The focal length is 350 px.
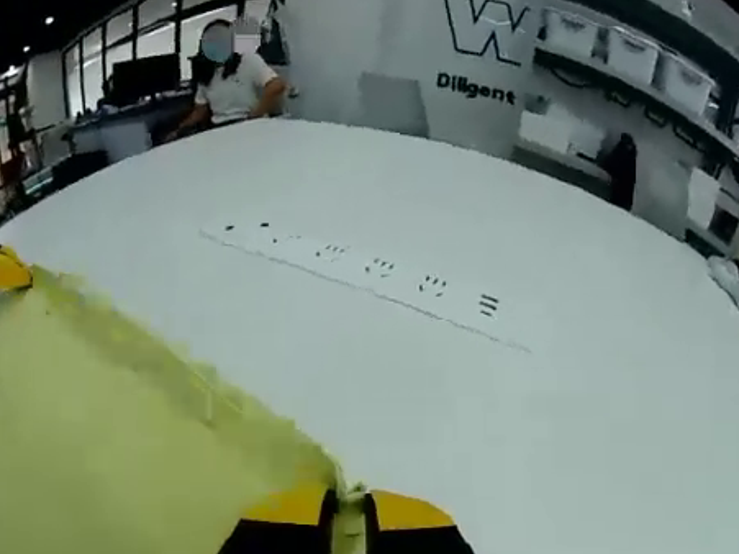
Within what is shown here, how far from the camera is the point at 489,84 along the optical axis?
194.5 centimetres

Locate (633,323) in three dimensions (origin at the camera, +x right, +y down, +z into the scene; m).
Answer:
(0.245, 0.031, 0.250)

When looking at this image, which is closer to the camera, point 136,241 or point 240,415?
point 240,415

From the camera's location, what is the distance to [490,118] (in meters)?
2.052

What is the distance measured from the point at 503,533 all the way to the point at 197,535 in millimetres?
124

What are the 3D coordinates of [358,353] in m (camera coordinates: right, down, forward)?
(-0.006, 0.042, 0.188)

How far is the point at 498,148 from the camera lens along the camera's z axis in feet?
6.931

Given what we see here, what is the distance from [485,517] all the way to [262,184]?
405 mm

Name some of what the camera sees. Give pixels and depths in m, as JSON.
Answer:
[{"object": "garment", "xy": [76, 463], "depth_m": 0.097}]

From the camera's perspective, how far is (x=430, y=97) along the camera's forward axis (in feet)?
7.001

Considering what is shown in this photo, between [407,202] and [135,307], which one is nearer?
[135,307]

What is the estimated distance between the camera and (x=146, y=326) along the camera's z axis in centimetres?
18.3

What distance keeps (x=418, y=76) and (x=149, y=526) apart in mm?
2523

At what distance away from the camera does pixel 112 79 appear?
173.6cm

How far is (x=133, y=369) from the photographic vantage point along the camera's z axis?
14.9 cm

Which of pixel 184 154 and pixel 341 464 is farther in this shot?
pixel 184 154

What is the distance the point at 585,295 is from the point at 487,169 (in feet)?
1.265

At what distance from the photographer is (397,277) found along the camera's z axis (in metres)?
0.255
